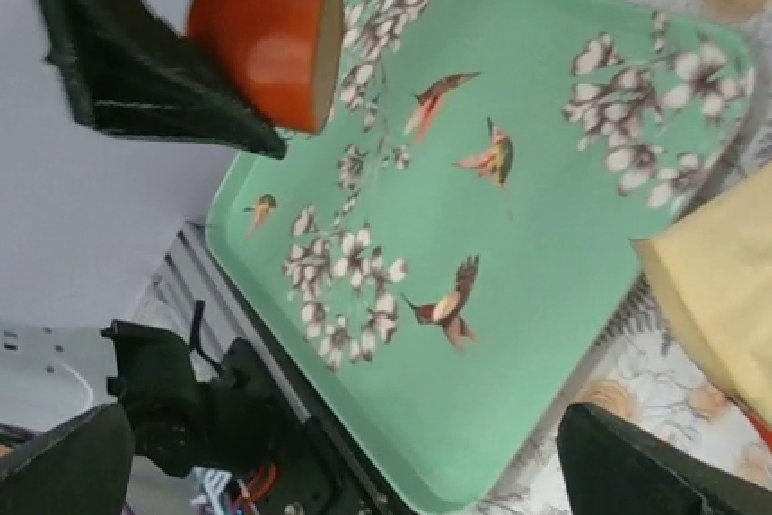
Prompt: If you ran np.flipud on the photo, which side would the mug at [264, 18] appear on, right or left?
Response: Left

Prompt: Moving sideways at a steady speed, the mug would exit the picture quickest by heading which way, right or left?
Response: Left

